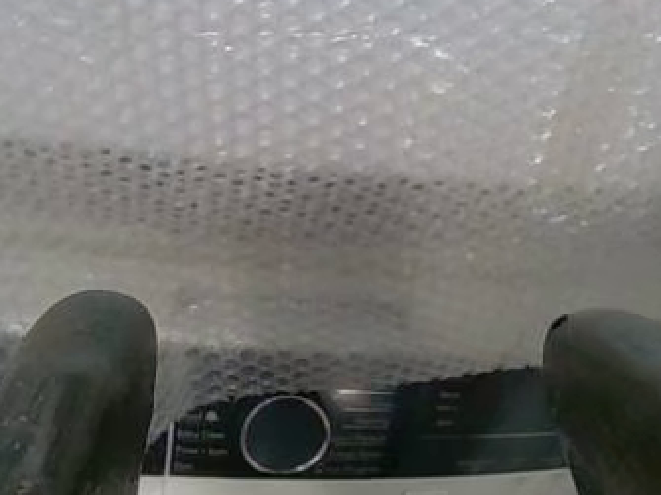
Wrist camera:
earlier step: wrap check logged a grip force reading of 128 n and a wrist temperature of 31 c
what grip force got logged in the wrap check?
128 n
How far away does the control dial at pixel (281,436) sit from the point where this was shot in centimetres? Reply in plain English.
Seen from the camera, the control dial at pixel (281,436) lies at a depth of 44.9 centimeters.
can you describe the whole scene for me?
clear bubble wrap fills most of the view, draped over what looks like a household appliance. at the bottom there's a black control panel with a round dark knob ringed in silver and some small, blurry labels. a dark, rounded gripper finger pokes in on each side.
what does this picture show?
a gripper's two dark fingers in front of an appliance with a round knob on a black panel, mostly covered in bubble wrap.
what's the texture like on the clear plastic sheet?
rows of small raised bubbles
